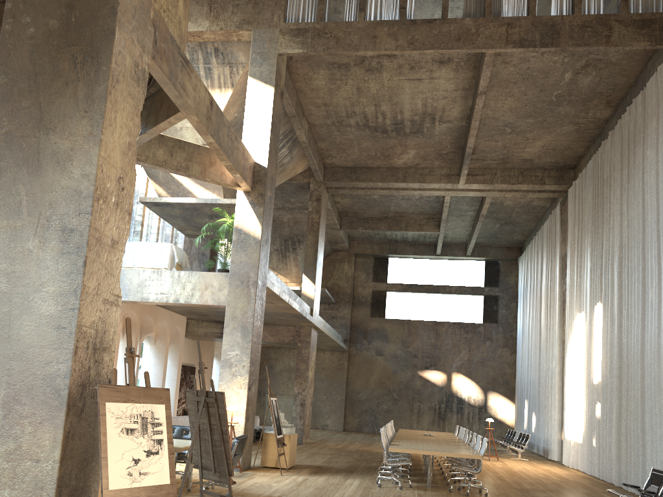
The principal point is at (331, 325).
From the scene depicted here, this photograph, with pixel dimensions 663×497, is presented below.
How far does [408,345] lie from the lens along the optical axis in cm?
2767

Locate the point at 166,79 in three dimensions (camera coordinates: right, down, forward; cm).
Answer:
(-225, -335, 774)

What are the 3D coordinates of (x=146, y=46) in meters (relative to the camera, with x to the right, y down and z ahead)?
(-1.75, -2.63, 5.37)

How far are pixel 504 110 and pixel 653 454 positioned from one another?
9.23 m

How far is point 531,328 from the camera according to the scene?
2284cm

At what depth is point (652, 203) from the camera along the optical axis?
11.5 m

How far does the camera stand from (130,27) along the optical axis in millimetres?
5076

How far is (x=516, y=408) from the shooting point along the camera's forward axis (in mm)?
25278

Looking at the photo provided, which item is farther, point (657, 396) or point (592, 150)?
point (592, 150)

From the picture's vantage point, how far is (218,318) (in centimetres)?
1841

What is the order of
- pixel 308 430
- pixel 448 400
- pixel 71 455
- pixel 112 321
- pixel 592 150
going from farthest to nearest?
pixel 448 400
pixel 308 430
pixel 592 150
pixel 112 321
pixel 71 455

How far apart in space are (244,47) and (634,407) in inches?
455

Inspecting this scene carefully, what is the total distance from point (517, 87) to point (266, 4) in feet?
20.5

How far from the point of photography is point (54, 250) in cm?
464

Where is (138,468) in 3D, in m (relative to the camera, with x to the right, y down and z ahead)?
(-1.52, 1.14, 4.50)

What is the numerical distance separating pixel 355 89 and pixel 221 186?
13.9 ft

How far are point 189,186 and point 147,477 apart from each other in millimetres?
11425

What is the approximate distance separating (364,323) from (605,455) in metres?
15.8

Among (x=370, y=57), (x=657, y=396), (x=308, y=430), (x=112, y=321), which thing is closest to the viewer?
(x=112, y=321)

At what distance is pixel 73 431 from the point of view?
14.9 ft

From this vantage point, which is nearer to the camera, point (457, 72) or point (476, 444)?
point (476, 444)

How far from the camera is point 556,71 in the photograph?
13.1 metres

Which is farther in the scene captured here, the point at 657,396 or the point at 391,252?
the point at 391,252
